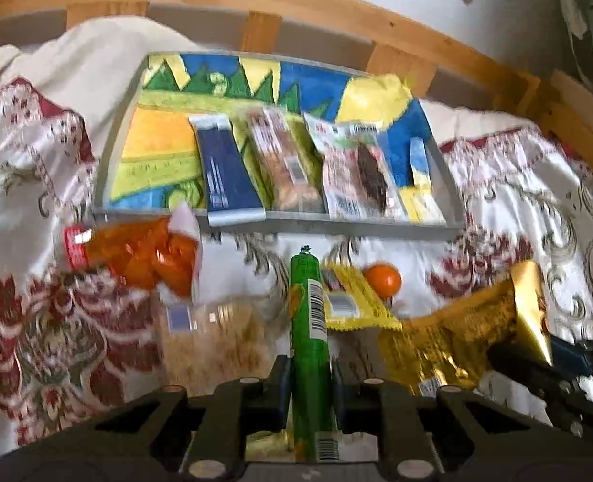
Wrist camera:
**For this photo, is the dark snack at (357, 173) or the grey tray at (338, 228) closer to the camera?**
The grey tray.

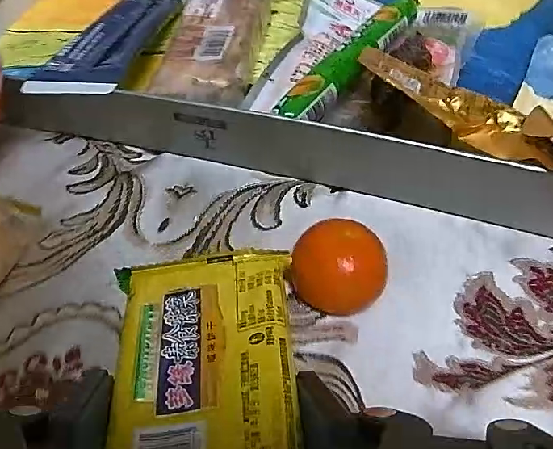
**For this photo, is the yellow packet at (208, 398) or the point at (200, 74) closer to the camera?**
The yellow packet at (208, 398).

